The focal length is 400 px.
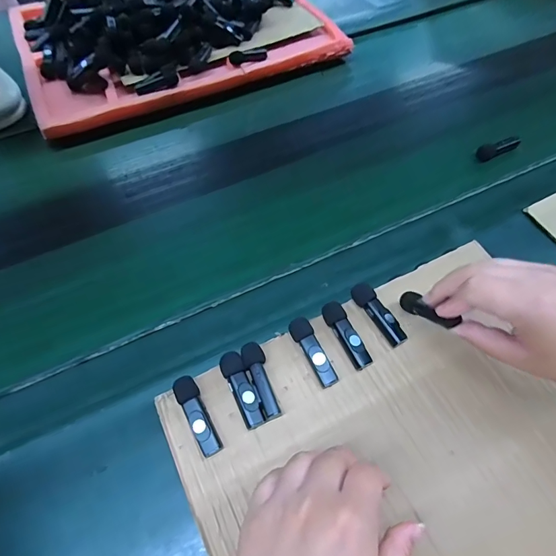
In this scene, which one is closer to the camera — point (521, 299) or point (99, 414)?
point (521, 299)

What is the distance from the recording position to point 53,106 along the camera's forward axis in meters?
0.561

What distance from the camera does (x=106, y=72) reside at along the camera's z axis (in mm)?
590

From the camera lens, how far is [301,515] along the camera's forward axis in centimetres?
21.1

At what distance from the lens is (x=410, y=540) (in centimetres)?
23.3

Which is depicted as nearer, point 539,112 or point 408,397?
point 408,397

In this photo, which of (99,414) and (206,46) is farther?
(206,46)

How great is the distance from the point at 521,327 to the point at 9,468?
0.400m

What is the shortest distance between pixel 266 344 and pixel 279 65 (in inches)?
18.11

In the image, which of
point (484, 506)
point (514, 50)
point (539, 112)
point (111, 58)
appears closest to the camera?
point (484, 506)

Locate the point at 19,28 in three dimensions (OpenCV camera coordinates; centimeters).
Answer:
(-42.1, -40.5, 64.8)

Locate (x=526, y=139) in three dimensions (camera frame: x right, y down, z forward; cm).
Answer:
(42.6, -23.7, 68.2)

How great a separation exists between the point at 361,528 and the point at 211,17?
692 millimetres

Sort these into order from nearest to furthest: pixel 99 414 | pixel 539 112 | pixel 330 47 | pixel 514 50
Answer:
pixel 99 414 → pixel 330 47 → pixel 539 112 → pixel 514 50

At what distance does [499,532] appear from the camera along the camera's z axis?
0.281m

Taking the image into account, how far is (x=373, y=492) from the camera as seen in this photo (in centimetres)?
22.2

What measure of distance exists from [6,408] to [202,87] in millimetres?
482

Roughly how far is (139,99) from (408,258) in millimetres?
434

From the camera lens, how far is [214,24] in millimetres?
618

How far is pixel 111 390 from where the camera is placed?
36.3 cm

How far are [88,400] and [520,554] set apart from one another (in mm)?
357

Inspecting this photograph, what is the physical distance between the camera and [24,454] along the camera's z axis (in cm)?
33.1

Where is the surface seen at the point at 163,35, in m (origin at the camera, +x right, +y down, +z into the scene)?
(-0.168, -0.355, 0.583)
